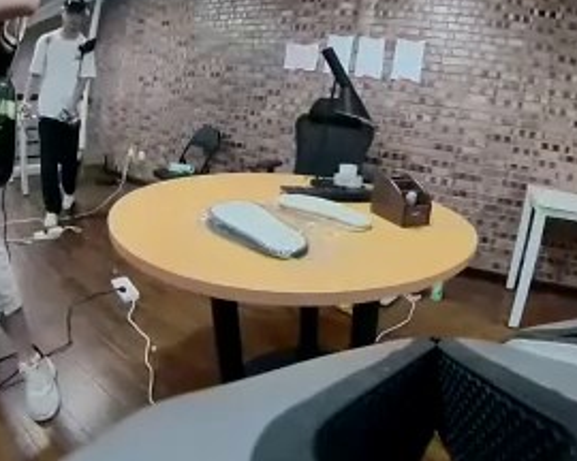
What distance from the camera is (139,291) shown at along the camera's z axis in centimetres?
191.9

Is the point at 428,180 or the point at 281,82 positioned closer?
the point at 428,180

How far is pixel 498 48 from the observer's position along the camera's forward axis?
5.140ft

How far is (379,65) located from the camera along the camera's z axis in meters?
2.091

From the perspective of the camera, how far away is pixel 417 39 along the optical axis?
6.168 feet

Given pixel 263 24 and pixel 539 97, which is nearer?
pixel 539 97

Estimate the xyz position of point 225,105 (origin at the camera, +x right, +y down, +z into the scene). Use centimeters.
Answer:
(-62.8, -112.1, 301.2)

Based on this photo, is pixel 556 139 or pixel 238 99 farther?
pixel 238 99

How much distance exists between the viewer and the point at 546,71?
142.2 cm

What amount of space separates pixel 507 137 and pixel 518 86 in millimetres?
363

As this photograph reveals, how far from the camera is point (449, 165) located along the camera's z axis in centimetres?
196.7

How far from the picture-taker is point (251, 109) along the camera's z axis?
284.9 cm

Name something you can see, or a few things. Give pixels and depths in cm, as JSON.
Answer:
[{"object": "grey slipper", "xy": [253, 229], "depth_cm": 67.1}]

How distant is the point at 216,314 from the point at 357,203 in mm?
541

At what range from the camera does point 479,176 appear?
6.106 ft

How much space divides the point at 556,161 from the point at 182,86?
11.420ft

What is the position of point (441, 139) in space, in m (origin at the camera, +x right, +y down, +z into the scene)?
(1.006, -0.621, 1.958)

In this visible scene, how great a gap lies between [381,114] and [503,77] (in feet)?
2.993
